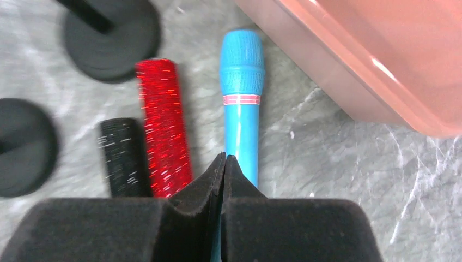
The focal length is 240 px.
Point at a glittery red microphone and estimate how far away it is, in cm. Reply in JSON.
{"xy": [170, 173], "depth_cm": 22.2}
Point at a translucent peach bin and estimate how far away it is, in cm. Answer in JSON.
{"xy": [376, 48], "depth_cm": 13.7}
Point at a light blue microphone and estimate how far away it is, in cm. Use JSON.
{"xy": [241, 66], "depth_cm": 21.8}
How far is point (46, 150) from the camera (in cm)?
25.3
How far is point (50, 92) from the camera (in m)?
0.266
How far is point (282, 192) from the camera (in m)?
0.255
